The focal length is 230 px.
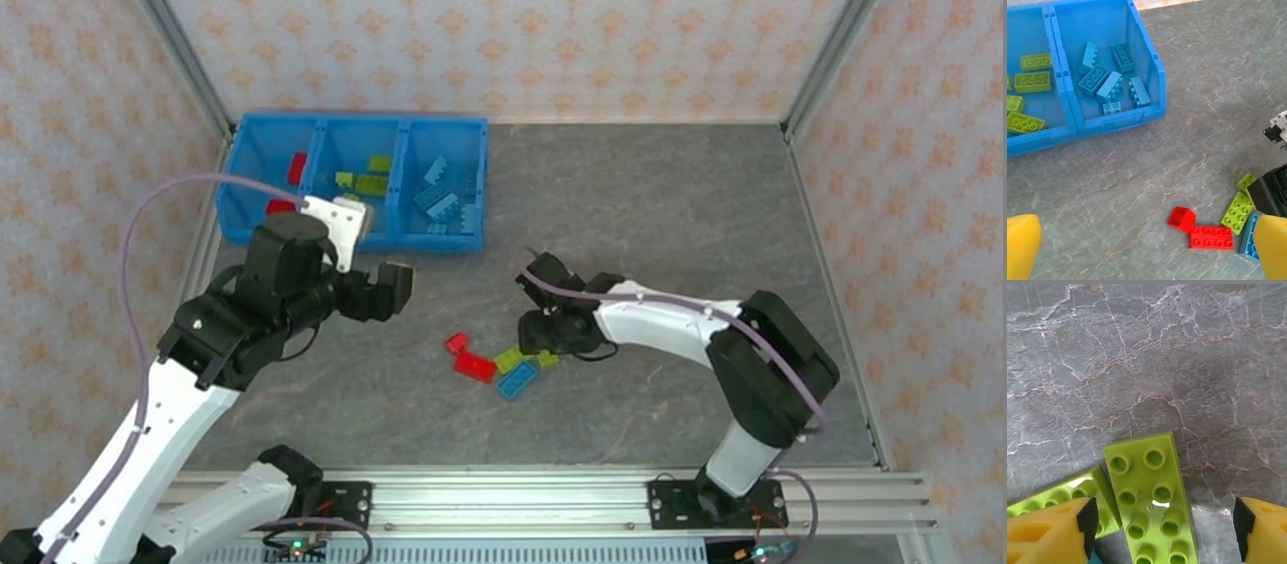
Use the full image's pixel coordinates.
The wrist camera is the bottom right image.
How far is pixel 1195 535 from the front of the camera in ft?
0.368

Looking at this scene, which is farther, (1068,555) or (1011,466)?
(1011,466)

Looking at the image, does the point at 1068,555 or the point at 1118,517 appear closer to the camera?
the point at 1068,555

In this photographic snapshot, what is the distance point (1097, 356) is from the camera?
0.356 feet

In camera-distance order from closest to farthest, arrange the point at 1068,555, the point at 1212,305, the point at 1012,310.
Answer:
the point at 1068,555, the point at 1212,305, the point at 1012,310

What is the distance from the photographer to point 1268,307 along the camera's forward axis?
89 mm

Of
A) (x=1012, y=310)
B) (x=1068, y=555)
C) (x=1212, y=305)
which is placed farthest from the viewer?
(x=1012, y=310)

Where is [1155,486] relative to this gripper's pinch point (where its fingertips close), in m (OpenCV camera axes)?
(-0.004, -0.008, 0.004)

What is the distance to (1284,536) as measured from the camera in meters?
0.059

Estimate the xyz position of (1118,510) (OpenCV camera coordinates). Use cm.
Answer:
(-1.4, 4.3, 11.5)

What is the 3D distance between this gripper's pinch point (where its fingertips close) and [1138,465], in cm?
2.1

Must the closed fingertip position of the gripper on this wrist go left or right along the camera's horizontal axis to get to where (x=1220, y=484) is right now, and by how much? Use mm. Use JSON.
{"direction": "right", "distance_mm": 27}

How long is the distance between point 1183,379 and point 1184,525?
0.215 ft

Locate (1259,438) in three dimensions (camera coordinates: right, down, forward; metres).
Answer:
(0.050, 0.006, 0.098)

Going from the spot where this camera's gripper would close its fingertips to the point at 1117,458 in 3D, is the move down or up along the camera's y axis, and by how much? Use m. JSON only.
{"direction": "up", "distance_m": 0.019}

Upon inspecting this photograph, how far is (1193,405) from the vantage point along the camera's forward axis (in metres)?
0.102

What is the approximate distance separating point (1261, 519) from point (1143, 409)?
66 mm

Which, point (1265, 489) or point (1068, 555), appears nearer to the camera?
point (1068, 555)

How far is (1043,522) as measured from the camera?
0.239 ft

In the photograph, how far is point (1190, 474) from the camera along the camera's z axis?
10.8 cm

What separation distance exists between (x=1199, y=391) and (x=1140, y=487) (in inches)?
2.00

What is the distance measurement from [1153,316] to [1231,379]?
4.4 cm

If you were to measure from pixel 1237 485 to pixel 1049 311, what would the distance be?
121 mm

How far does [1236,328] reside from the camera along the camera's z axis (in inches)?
3.65

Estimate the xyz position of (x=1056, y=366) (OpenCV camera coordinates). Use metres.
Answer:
(-0.044, -0.028, 0.114)

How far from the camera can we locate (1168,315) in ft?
0.322

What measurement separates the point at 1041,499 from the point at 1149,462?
0.060 meters
